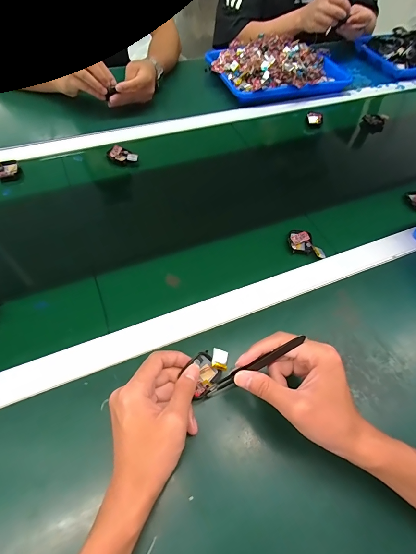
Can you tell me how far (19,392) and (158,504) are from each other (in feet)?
0.680

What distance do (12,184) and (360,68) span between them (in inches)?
38.81

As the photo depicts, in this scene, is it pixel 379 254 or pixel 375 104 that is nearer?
pixel 379 254

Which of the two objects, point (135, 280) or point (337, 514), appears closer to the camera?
point (337, 514)

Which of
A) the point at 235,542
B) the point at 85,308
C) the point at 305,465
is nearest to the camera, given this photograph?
the point at 235,542

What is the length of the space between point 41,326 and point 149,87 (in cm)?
54.7

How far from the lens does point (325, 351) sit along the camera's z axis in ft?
0.914

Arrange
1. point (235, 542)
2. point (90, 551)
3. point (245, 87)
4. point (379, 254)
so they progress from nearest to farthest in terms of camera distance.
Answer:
point (90, 551) → point (235, 542) → point (379, 254) → point (245, 87)

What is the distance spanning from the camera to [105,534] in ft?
0.763

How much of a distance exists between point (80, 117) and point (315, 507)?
0.802 metres

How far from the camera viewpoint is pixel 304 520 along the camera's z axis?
0.977 ft

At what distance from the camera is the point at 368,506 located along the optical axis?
0.993 ft

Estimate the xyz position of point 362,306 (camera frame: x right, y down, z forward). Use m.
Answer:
(0.221, 0.041, 0.422)

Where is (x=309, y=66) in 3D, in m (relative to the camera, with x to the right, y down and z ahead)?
(0.267, -0.558, 0.782)

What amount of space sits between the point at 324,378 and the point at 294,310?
14.2 centimetres

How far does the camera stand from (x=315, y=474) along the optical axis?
323 mm

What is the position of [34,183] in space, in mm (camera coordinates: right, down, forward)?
(-310, -168, 528)

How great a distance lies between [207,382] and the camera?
1.074 feet

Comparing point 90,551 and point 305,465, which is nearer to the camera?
point 90,551

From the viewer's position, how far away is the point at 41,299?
40.5cm

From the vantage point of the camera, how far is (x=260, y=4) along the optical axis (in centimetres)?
87.9

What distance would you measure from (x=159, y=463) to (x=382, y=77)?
1058mm

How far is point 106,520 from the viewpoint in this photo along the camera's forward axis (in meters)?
0.241
